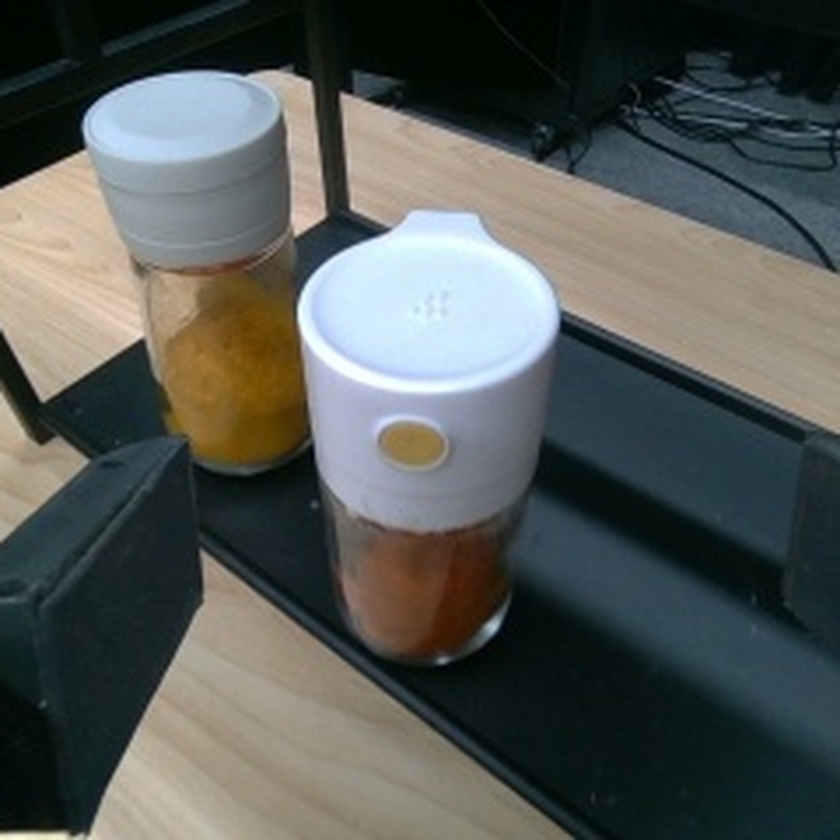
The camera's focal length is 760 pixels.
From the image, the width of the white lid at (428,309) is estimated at 53mm.
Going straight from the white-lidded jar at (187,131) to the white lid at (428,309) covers 93mm.
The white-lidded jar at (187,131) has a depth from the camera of 209mm.
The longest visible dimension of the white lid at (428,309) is 80mm.
